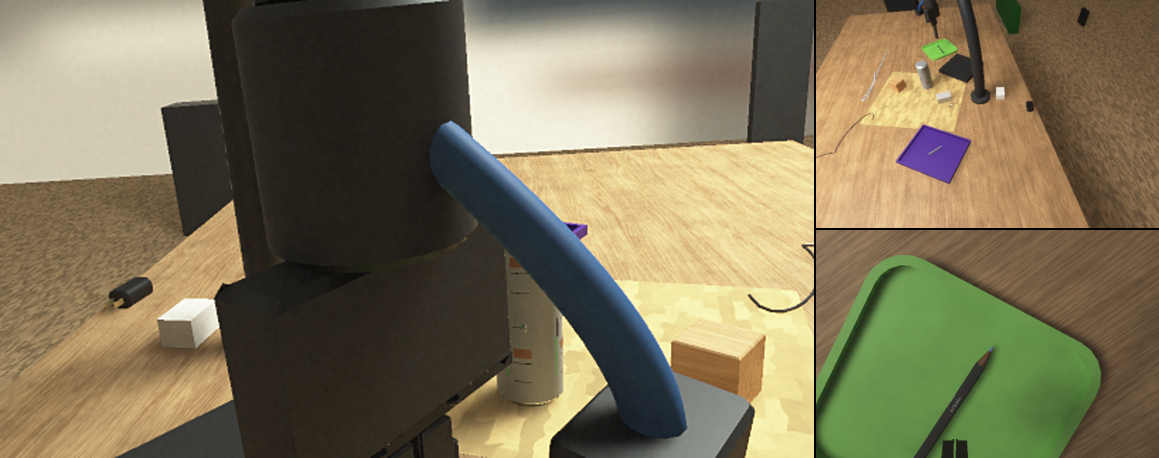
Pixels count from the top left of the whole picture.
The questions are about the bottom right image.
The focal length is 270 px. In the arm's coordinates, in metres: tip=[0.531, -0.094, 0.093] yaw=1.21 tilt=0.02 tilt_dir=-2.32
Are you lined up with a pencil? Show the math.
Pencil: at (949, 412)
Where the gripper would land: (957, 398)
Offset right in the picture ≈ -0.006 m
Offset up in the picture ≈ -0.011 m
Picture right, in the arm's axes = (cos(yaw), sin(yaw)) = (cos(1.21), sin(1.21)) = (0.353, 0.936)
Picture up, in the arm's axes = (-sin(yaw), cos(yaw)) = (-0.936, 0.353)
Move = offset right · picture right + offset up · picture up = -0.006 · (0.353, 0.936) + (-0.011) · (-0.936, 0.353) = (0.008, -0.009) m
New position = tip + move = (0.531, -0.094) + (0.008, -0.009) = (0.539, -0.103) m
Distance to move = √(0.008² + (-0.009)²) = 0.012 m
Lined up (within 0.02 m)? 0.012 < 0.02, so yes
